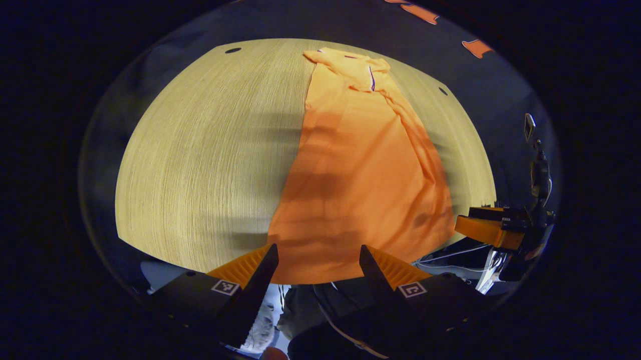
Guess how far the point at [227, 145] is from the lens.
It's 208 mm away.
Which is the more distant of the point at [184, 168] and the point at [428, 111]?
It would be the point at [428, 111].
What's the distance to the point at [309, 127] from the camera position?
Close to 242 mm.
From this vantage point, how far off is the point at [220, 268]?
Depth: 85 mm.
